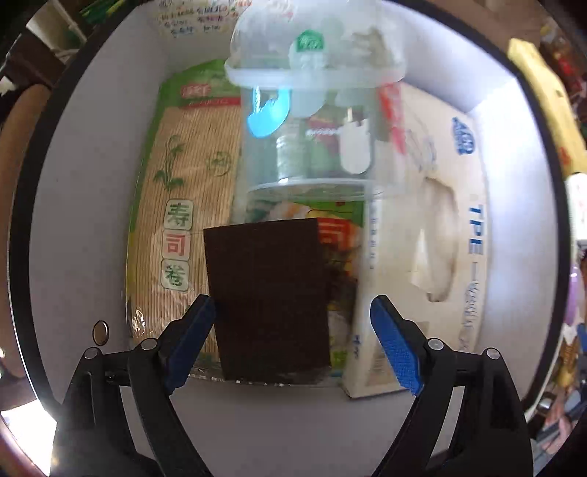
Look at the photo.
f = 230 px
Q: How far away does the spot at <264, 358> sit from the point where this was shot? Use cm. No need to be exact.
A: 11 cm
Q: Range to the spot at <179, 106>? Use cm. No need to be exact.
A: 16 cm
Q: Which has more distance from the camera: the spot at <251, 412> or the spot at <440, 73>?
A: the spot at <440, 73>
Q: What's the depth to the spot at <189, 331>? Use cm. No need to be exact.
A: 7 cm
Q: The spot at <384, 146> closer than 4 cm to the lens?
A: no
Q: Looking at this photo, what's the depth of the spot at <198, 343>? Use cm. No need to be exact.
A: 8 cm
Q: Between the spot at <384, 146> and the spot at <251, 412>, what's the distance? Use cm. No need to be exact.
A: 16 cm
